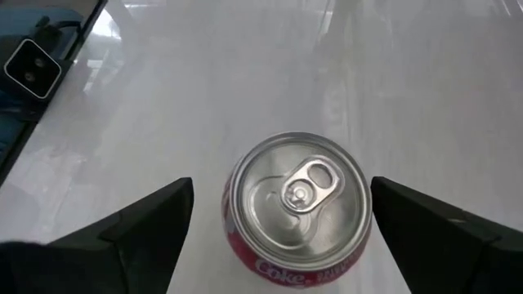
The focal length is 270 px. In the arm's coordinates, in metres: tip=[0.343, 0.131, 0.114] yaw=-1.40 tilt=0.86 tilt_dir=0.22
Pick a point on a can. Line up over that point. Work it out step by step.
Can: pixel (298, 203)
Where the gripper would land: (286, 193)
Gap right in the picture: about 0.004 m
Gap up in the picture: about -0.007 m
Picture right, in the arm's axes = (cos(yaw), sin(yaw)) = (cos(-1.40), sin(-1.40)) = (0.170, -0.985)
Picture up, in the arm's axes = (-sin(yaw), cos(yaw)) = (0.985, 0.170)
Move = gap right * picture right + gap up * picture up = 0.004 * (0.170, -0.985) + (-0.007) * (0.985, 0.170) = (-0.006, -0.005) m
New position = tip + move = (0.343, 0.131) + (-0.006, -0.005) = (0.337, 0.126) m
Length of the move = sqrt((-0.006)^2 + (-0.005)^2) = 0.008 m
Lined up before the move (within 0.02 m)? 0.008 < 0.02, so yes
